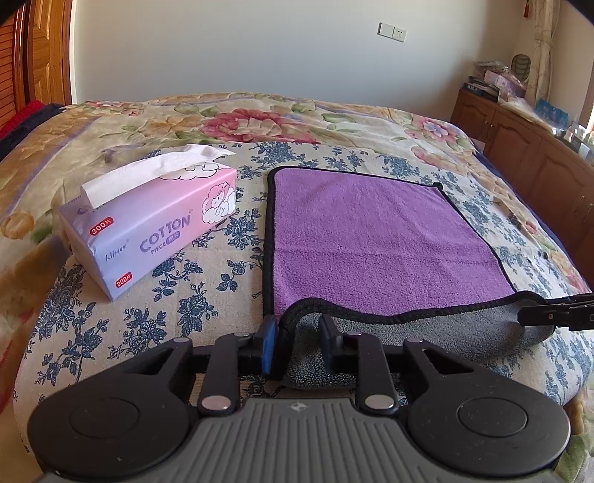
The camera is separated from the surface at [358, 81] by 1357mm.
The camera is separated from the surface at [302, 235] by 265mm.
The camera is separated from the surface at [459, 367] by 73mm.
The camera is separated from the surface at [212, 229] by 261mm.
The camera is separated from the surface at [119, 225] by 162mm.
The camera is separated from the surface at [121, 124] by 514mm.
